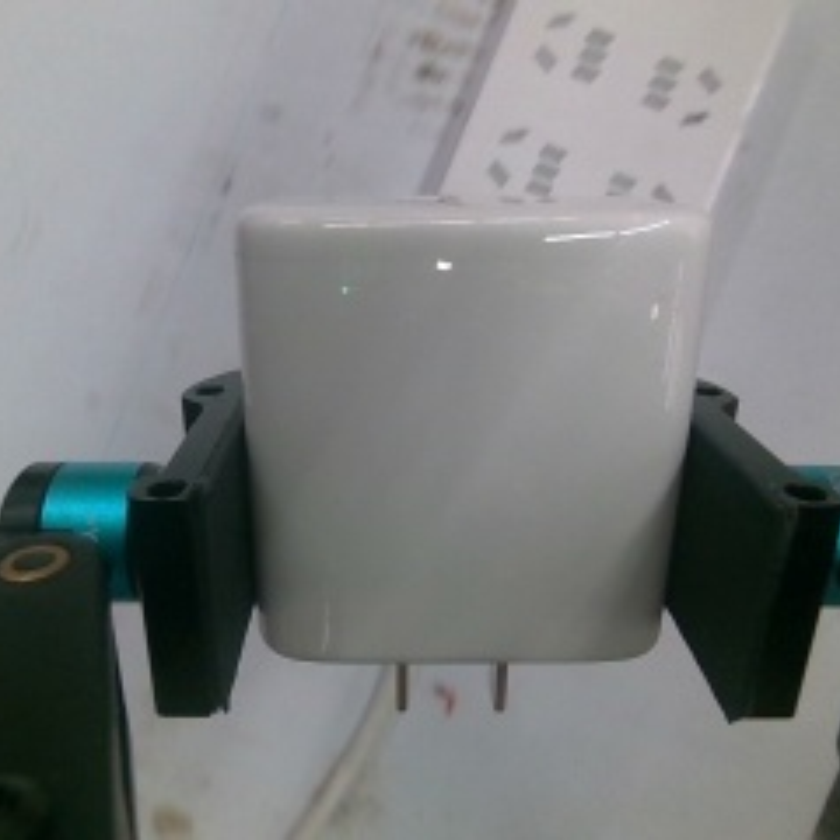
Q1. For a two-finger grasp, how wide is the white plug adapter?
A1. 5.1 centimeters

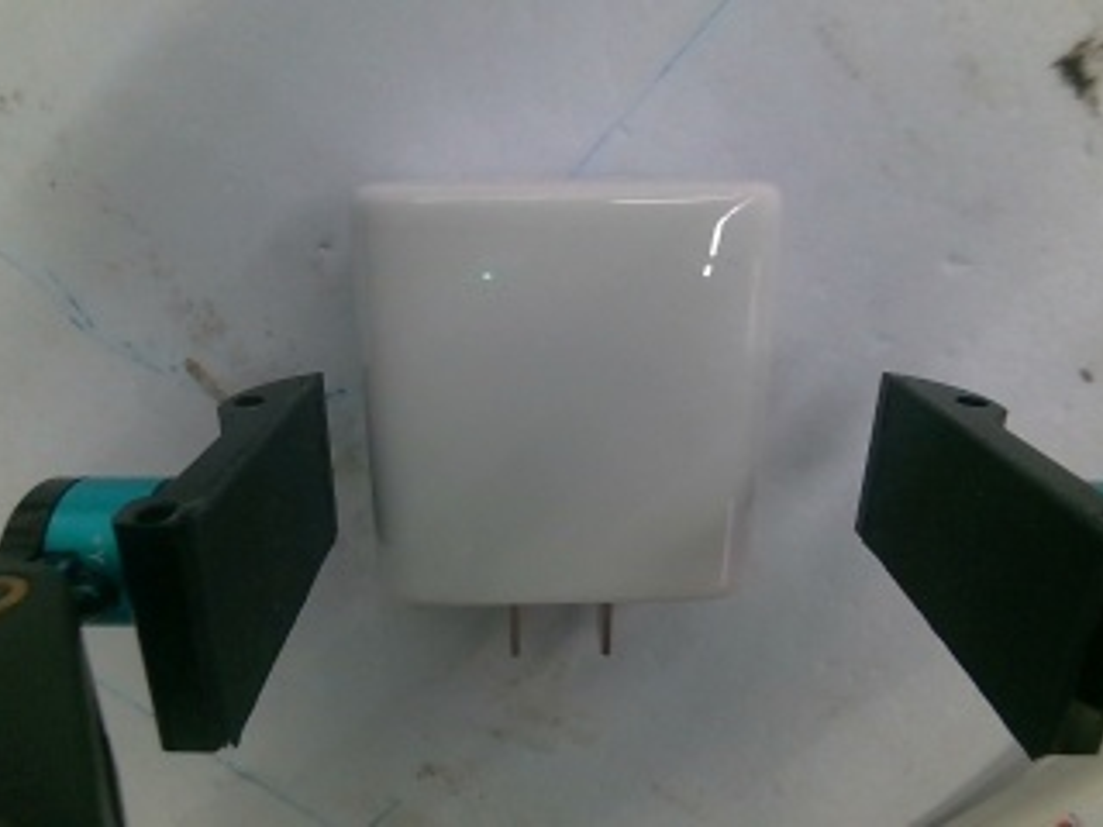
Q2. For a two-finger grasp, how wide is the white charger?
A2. 4.3 centimeters

